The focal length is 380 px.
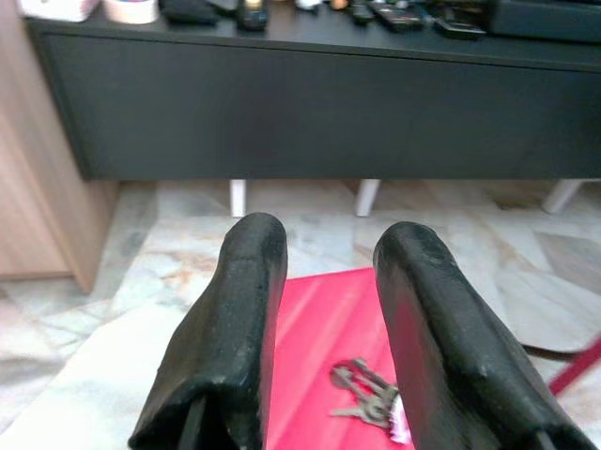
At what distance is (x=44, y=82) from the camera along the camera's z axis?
0.749 metres

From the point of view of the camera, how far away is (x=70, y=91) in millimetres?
763

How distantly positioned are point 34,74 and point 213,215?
59.3 cm

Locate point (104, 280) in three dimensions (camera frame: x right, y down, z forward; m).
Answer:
(-0.510, 0.145, 0.986)

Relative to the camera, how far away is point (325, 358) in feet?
1.353

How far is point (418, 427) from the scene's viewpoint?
7.4 cm

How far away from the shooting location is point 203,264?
106.0cm

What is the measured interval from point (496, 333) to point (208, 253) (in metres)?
1.073

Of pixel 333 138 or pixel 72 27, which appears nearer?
pixel 72 27

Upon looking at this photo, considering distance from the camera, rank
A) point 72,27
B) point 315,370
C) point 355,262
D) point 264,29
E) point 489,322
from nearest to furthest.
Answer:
1. point 489,322
2. point 315,370
3. point 72,27
4. point 264,29
5. point 355,262

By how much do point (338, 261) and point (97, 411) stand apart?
27.20 inches

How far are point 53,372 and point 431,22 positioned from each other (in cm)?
120.8

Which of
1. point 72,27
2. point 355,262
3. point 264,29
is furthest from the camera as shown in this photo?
point 355,262

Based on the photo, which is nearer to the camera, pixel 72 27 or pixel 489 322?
pixel 489 322

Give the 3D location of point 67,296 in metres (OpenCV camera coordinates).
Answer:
(-0.579, 0.178, 0.939)

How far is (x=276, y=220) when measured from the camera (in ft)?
0.339

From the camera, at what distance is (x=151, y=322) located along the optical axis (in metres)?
0.913

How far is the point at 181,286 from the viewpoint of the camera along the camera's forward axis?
0.999 m

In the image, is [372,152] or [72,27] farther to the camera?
[372,152]

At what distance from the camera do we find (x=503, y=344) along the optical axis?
61 mm

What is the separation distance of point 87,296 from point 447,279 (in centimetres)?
105.1

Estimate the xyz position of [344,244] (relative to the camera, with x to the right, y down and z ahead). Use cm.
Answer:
(13.0, 6.1, 119.2)

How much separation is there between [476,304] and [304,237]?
44.30 inches
